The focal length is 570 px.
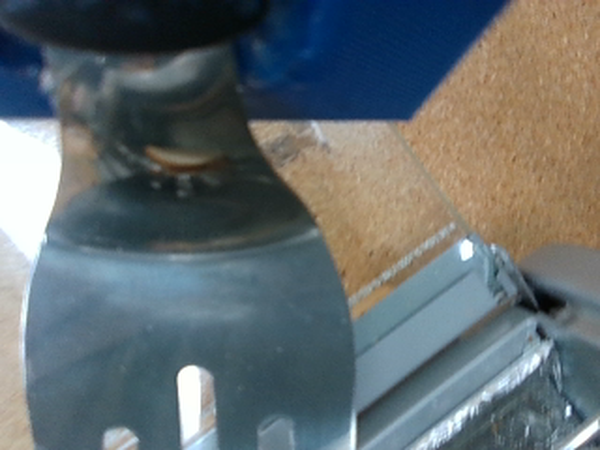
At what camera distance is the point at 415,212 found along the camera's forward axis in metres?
0.25

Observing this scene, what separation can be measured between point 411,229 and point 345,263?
32 mm

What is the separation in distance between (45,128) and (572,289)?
0.19m

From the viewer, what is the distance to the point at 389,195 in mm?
244

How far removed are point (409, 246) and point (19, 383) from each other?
166 mm

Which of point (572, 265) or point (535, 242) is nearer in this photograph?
point (572, 265)

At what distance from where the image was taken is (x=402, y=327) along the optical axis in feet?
0.58

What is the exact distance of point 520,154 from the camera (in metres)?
0.26

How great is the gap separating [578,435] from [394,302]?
0.07 metres

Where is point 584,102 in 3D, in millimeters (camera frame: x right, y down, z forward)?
(123, -54, 258)

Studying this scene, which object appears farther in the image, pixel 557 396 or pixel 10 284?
pixel 10 284

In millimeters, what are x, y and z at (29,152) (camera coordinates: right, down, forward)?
(-105, -26, 217)

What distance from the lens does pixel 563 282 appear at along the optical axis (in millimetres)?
159

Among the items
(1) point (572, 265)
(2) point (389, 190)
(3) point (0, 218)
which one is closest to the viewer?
(1) point (572, 265)

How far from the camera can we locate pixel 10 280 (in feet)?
0.72

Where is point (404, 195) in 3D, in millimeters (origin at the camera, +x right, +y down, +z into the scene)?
(41, -11, 245)

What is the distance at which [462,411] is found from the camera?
6.44 inches

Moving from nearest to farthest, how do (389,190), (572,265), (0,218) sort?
(572,265) < (0,218) < (389,190)

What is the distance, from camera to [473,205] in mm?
252

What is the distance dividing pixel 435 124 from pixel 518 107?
3.9 cm

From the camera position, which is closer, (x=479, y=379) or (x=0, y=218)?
(x=479, y=379)

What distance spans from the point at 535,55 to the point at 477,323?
13.6 centimetres

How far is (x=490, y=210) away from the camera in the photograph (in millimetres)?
254
